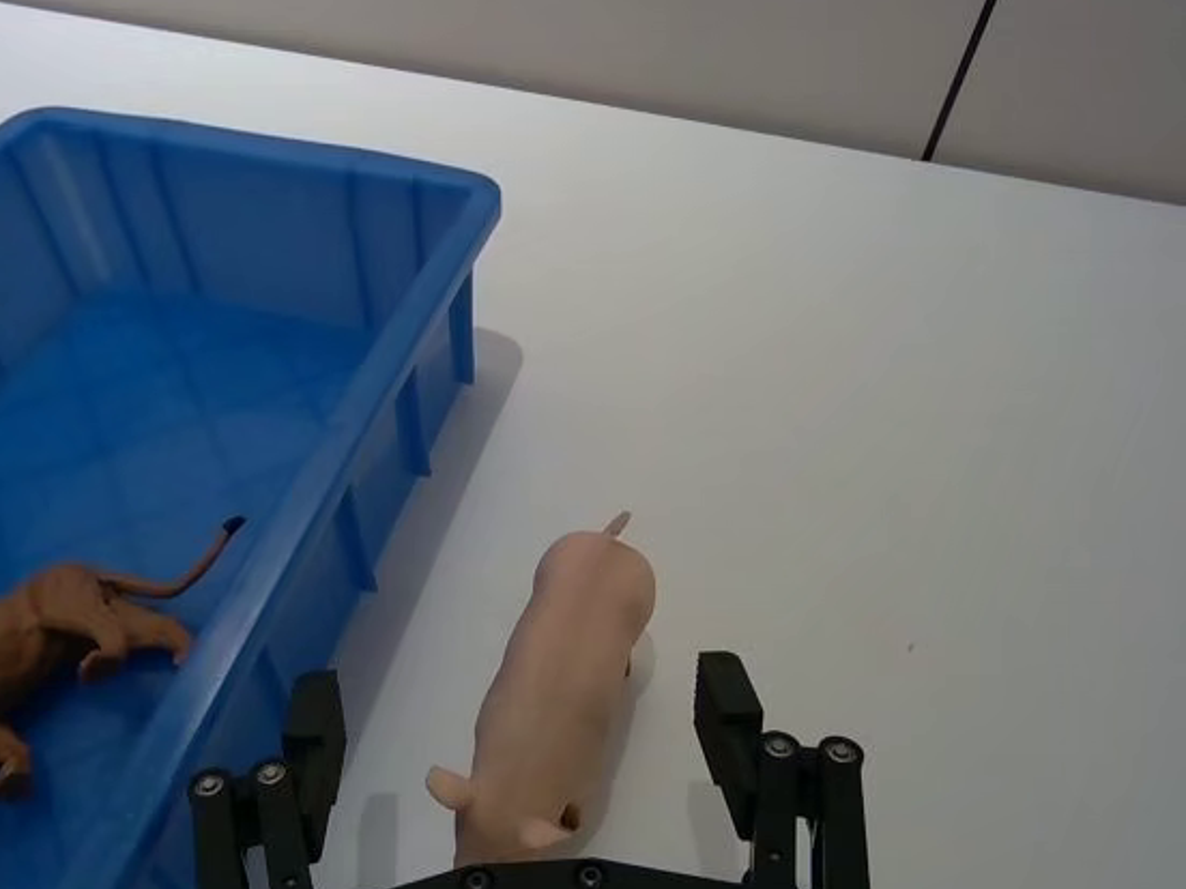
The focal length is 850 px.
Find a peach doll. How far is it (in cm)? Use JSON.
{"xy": [559, 686], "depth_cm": 18.1}
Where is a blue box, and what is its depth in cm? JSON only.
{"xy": [445, 254], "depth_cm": 24.1}
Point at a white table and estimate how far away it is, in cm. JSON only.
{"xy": [886, 385], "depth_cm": 30.8}
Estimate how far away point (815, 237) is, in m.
0.370
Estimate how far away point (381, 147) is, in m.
0.418
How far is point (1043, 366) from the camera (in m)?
0.315
